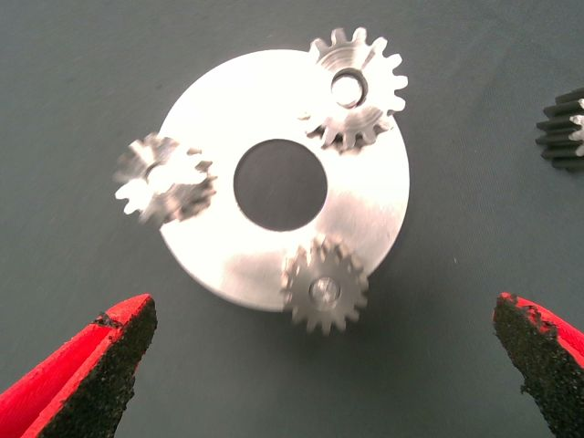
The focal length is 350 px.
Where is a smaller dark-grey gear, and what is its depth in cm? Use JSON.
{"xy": [566, 128], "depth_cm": 17.1}
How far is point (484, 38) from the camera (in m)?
0.179
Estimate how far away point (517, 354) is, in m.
0.086
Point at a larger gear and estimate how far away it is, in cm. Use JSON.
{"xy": [356, 88], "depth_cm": 15.5}
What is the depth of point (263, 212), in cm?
19.4
